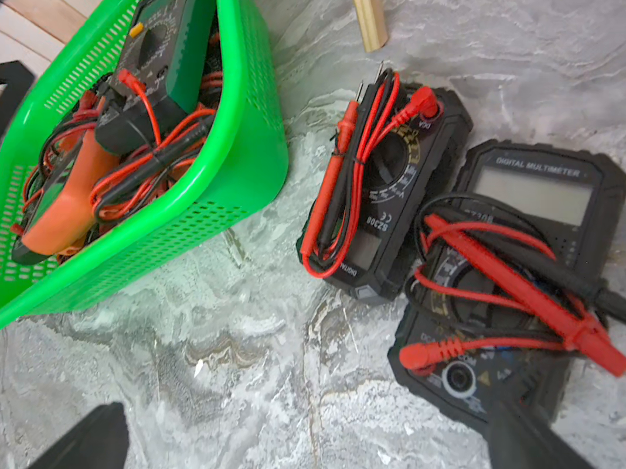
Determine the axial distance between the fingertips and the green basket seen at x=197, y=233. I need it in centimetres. roughly 20.7 cm
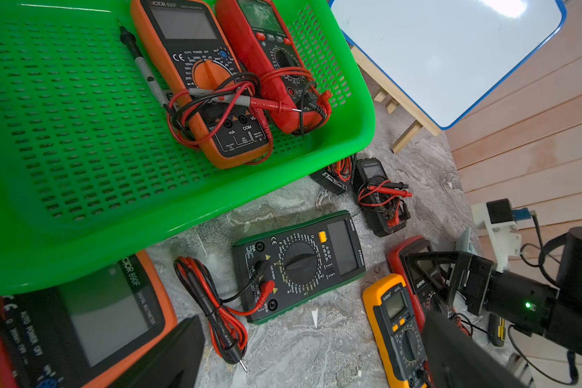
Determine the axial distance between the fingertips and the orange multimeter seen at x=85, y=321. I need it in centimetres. roughly 3.3 cm
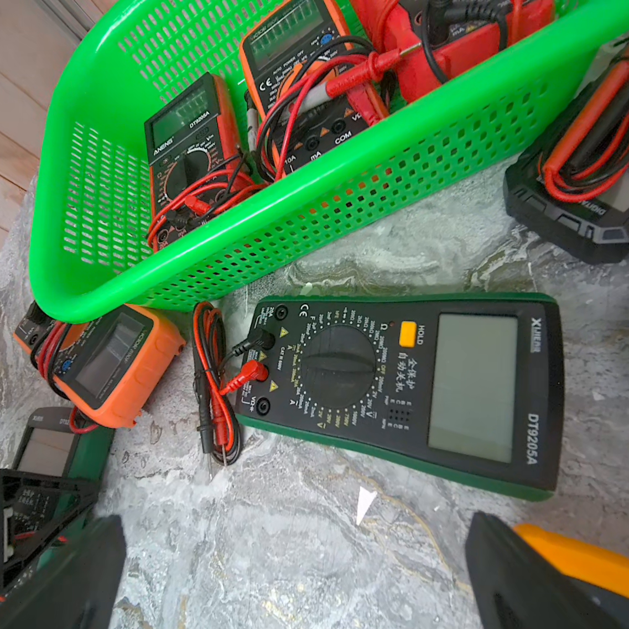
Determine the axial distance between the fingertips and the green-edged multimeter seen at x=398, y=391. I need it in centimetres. roughly 9.5 cm
